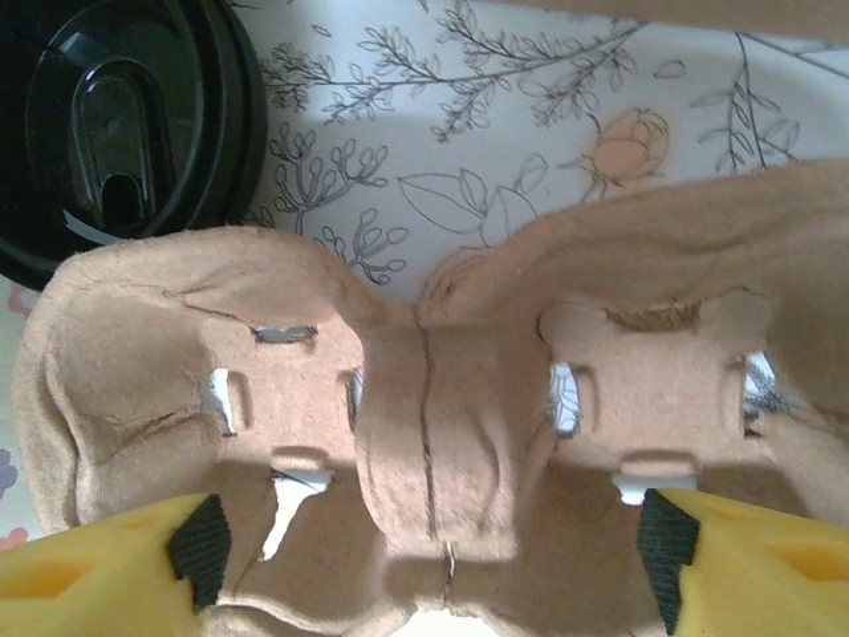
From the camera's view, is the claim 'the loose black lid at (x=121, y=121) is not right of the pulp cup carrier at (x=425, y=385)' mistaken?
No
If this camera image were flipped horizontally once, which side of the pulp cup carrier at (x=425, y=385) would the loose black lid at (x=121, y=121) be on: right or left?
Right
